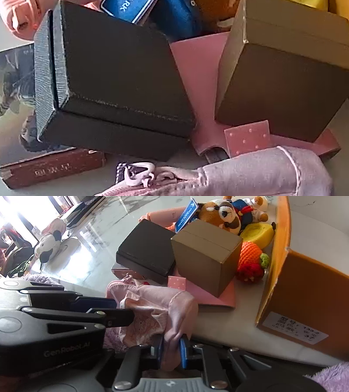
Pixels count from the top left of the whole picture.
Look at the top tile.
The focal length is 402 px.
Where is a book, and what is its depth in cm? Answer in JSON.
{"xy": [21, 130], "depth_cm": 19.5}
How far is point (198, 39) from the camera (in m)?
0.230
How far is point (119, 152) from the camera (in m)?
0.189
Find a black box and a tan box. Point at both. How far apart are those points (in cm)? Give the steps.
Black box: at (112, 76), depth ~ 17.7 cm
Tan box: at (283, 71), depth ~ 16.8 cm
Difference in the image plane ~ 7.6 cm
Depth difference = 17.7 - 16.8 = 0.9 cm
Total distance = sqrt(difference in the image plane**2 + depth difference**2) = sqrt(7.6**2 + 0.9**2) = 7.7 cm
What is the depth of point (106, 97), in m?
0.168
